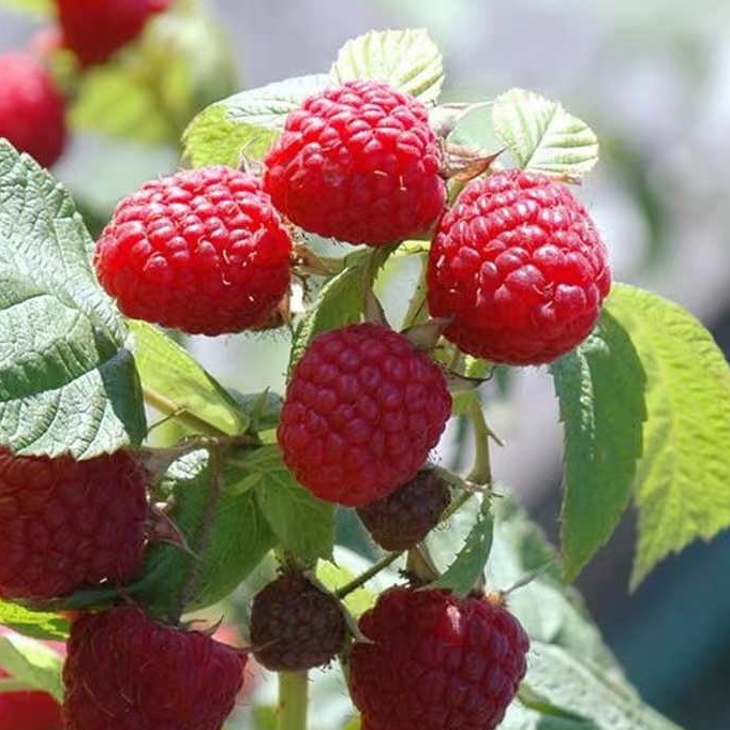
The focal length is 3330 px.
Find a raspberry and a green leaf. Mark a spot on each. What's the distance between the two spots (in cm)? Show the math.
Raspberry: at (46, 524), depth ≈ 37.7 cm
Green leaf: at (598, 436), depth ≈ 41.5 cm
Offset across the image ≈ 6.6 cm
Depth offset = 41.5 − 37.7 = 3.8 cm
Distance = √(offset across the image² + depth offset²) = √(6.6² + 3.8²) = 7.6 cm
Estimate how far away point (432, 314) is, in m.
0.384
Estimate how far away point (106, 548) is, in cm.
37.9
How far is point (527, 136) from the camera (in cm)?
40.5
